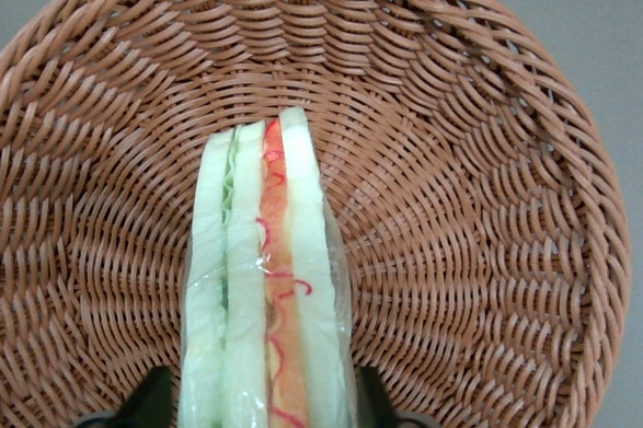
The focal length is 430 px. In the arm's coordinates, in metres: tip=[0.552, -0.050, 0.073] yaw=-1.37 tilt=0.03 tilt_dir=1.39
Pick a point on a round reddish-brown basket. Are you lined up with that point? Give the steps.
Round reddish-brown basket: pixel (469, 181)
Spot straight below the gripper: (267, 382)
Offset right in the picture ≈ 0.095 m
Offset up in the picture ≈ 0.076 m
Picture right, in the arm's axes = (cos(yaw), sin(yaw)) = (cos(-1.37), sin(-1.37)) = (0.199, -0.980)
Picture up, in the arm's axes = (-sin(yaw), cos(yaw)) = (0.980, 0.199)
Move = offset right × picture right + offset up × picture up = 0.095 × (0.199, -0.980) + 0.076 × (0.980, 0.199) = (0.093, -0.078) m
Target = tip + move = (0.552, -0.050) + (0.093, -0.078) = (0.645, -0.128) m
Distance to move = √(0.093² + (-0.078)²) = 0.121 m
Lined up (within 0.02 m)? 0.121 ≥ 0.02, so no
